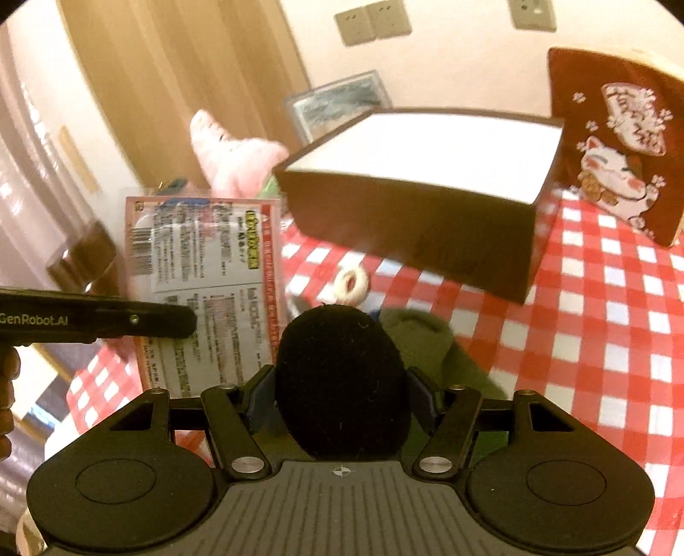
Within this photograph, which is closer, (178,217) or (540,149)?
(178,217)

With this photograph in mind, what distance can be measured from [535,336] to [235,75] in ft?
2.275

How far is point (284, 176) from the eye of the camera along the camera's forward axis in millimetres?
395

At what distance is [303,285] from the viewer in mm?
406

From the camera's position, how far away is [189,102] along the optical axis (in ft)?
1.544

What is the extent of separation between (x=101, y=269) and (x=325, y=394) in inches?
14.29

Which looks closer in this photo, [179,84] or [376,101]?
[179,84]

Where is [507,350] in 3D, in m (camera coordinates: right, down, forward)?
(0.149, 0.049, 0.258)

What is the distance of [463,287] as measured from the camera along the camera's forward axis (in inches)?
12.66

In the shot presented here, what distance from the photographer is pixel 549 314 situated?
10.38 inches

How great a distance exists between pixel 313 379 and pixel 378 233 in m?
0.264

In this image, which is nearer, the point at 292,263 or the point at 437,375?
the point at 437,375

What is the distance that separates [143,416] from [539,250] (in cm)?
32.7

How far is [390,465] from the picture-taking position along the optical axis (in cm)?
5.7

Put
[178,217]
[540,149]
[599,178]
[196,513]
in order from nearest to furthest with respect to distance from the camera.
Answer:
[196,513] < [178,217] < [599,178] < [540,149]

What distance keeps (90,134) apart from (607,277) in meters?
0.868

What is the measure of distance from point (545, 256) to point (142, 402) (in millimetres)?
384

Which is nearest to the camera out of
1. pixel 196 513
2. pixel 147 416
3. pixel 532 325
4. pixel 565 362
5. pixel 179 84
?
pixel 196 513

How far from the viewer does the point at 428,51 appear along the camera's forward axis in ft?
1.618

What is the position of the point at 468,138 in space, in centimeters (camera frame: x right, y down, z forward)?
(19.7, -24.3, 42.2)

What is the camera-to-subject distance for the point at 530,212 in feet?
0.686

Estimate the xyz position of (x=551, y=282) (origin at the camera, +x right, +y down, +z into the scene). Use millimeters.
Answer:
(223, -14, 286)

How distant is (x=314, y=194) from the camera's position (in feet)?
1.261
